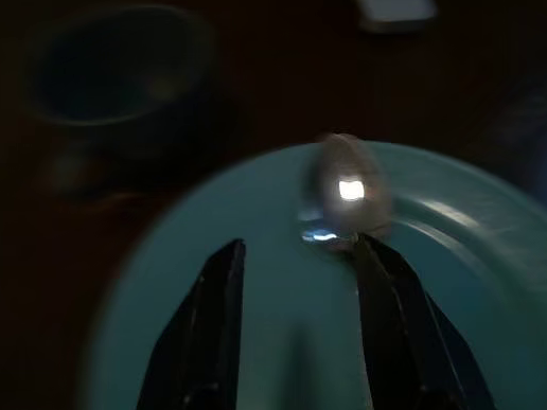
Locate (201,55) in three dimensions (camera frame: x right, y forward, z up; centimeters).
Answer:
(-3.5, 21.3, 7.3)

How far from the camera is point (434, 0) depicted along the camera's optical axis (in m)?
0.312

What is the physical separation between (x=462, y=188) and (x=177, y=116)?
0.462 ft

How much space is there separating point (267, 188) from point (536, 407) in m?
0.136

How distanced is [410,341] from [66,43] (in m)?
0.239

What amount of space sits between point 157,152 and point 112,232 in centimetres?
4.7

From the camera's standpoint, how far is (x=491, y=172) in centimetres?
22.6

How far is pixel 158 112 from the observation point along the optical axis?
7.83 inches

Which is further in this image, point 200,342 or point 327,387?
point 327,387

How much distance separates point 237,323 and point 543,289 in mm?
146

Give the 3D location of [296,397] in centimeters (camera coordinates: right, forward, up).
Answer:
(0.9, 16.9, -7.3)

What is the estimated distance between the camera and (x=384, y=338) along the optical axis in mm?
83

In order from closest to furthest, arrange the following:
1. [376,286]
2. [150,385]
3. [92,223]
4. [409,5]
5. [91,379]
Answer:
1. [150,385]
2. [376,286]
3. [91,379]
4. [92,223]
5. [409,5]

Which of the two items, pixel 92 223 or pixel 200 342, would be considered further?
pixel 92 223

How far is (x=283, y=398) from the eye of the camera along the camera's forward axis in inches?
6.67

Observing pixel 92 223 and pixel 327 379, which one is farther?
pixel 92 223

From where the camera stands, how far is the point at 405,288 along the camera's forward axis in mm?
84

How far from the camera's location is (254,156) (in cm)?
24.6

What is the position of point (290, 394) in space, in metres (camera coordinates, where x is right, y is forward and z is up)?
(0.007, 0.170, -0.072)

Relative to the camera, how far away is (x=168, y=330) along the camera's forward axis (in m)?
0.078

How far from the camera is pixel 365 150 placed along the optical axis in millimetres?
217

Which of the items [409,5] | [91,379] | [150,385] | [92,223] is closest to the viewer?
[150,385]
